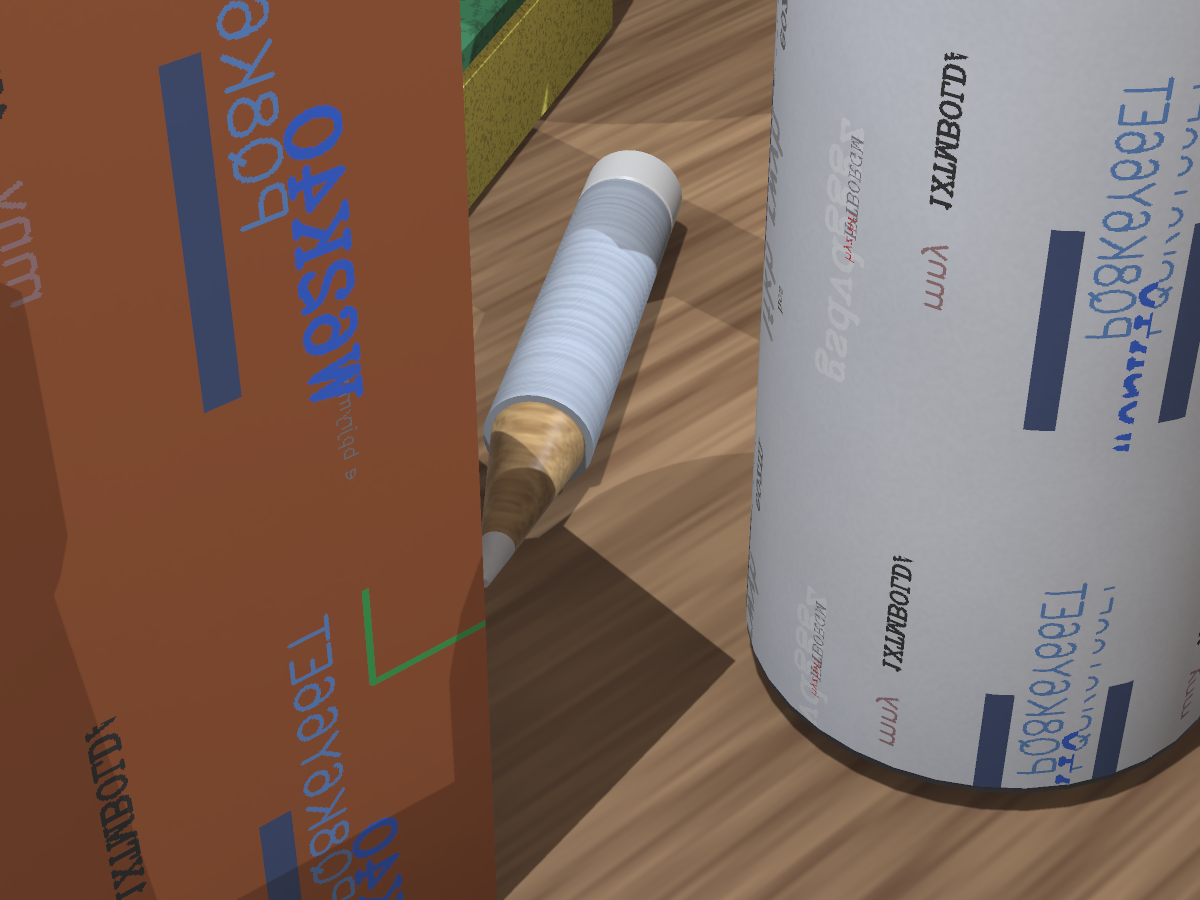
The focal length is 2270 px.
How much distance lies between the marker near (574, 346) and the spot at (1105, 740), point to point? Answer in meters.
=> 0.106
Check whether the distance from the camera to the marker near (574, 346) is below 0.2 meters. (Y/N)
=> N
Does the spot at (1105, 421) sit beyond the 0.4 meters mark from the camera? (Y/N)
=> N
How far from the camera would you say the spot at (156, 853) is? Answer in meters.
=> 0.237
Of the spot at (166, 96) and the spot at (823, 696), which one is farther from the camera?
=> spot at (823, 696)
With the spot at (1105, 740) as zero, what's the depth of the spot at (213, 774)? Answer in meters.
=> -0.053
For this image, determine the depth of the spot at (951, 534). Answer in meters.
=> 0.270
